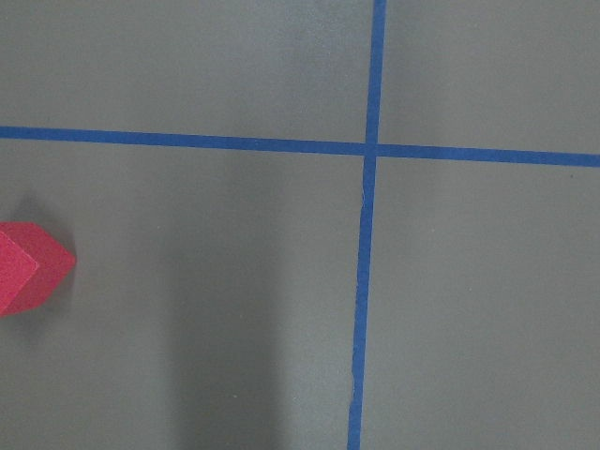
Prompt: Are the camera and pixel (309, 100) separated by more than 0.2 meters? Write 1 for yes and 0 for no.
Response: 1

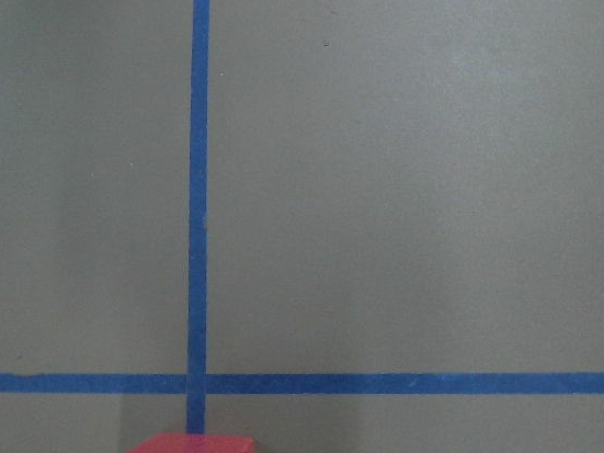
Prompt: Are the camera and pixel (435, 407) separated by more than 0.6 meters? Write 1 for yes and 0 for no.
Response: 0

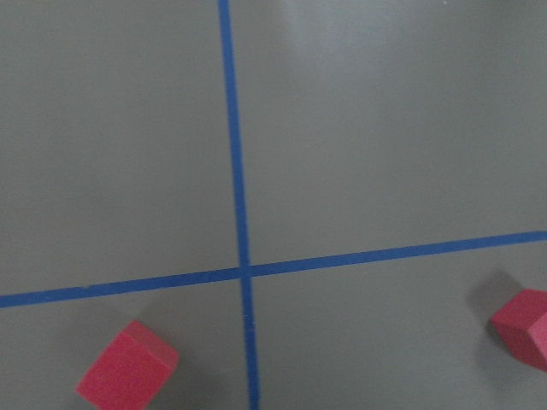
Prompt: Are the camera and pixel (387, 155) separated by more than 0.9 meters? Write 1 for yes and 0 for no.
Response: 0

